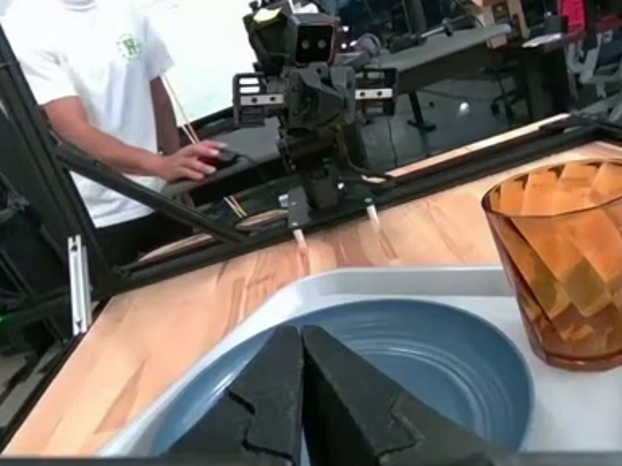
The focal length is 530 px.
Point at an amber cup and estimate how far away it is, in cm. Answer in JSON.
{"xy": [564, 269], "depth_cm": 30.2}
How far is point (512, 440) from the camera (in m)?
0.274
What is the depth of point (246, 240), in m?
0.782
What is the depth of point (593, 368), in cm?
32.7
